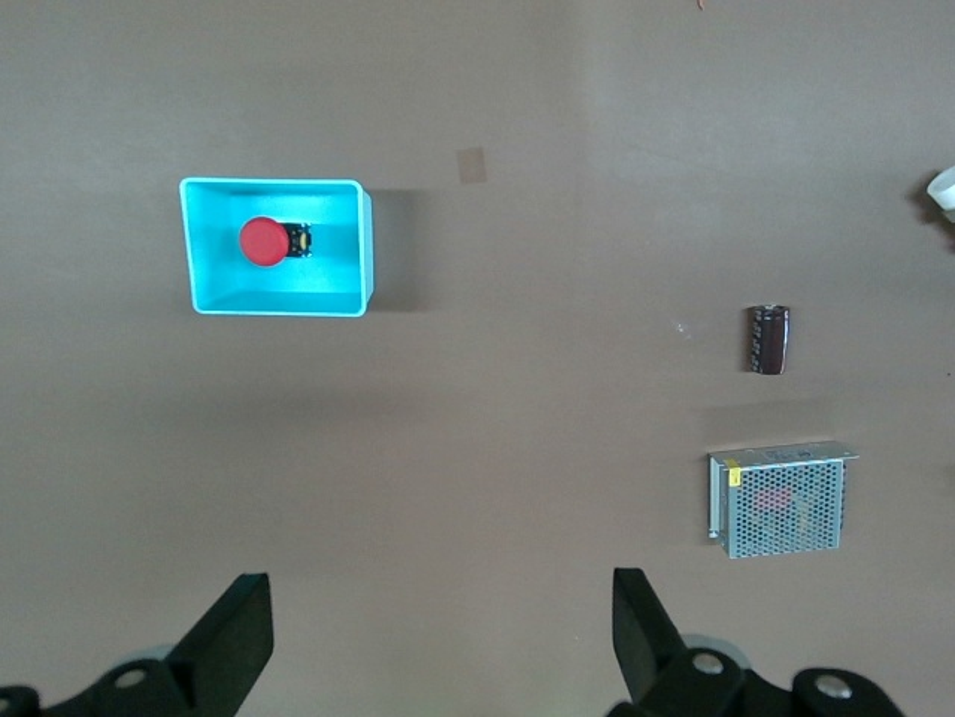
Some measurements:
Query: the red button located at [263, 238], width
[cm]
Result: 3.7 cm
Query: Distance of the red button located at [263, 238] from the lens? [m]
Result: 0.447 m
